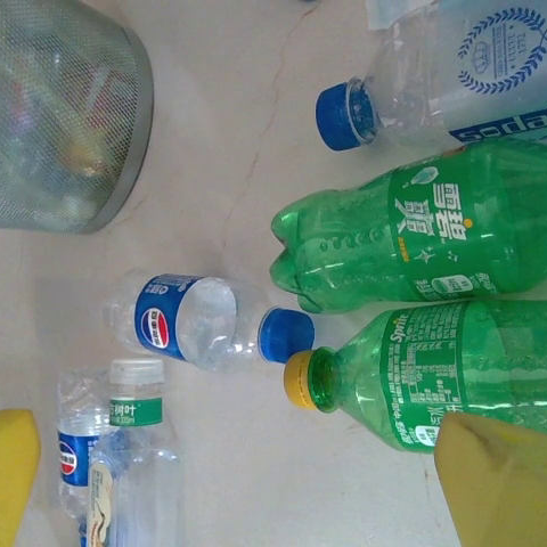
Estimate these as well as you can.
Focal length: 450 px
is the green label at (422, 376) right of the gripper? True or false? Answer: True
Without moving the gripper, would the green bottle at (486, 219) need to be moved left to get in line with it? True or false? Answer: True
Seen from the camera, does the blue cap at (287, 329) have to move closer or farther to get over to the green bottle? Answer: closer
Seen in this image, does the gripper lie right or left of the blue cap at (287, 329)? Answer: left
the spot where the green bottle at (486, 219) is: what camera-relative move (left/right, up/down, forward/back) gets the blue label at (161, 296) there? Report lengths in meters. Positive means left and down and forward. Answer: -0.13, -0.03, -0.13
would the green label at (422, 376) travel farther from the camera or closer to it on its way to the blue cap at (287, 329)? Answer: farther
